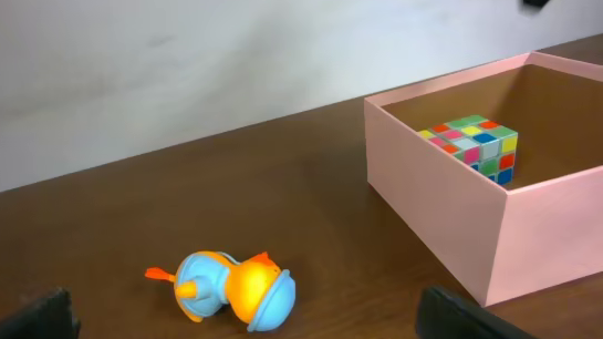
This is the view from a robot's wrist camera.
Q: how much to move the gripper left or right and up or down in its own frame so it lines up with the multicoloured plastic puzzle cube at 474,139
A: right by 21.3 centimetres, down by 4.3 centimetres
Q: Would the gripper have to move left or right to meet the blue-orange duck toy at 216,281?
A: left
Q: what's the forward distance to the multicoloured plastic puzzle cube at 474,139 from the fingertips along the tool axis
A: 25.2 centimetres
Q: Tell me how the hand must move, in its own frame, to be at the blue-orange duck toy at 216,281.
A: left by 2.6 centimetres, down by 12.0 centimetres, forward by 14.3 centimetres
